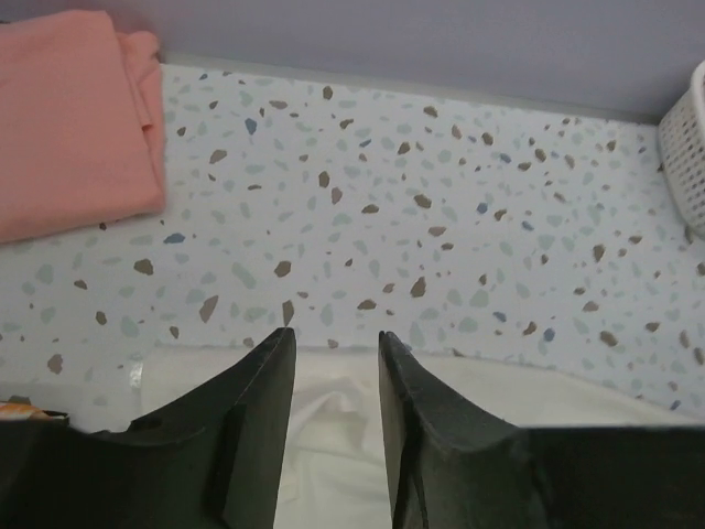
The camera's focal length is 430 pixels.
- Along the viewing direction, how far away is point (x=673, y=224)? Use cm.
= 53.3
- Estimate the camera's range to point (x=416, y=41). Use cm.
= 49.8
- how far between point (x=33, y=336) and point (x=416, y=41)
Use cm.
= 49.5
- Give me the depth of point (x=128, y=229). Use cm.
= 41.5
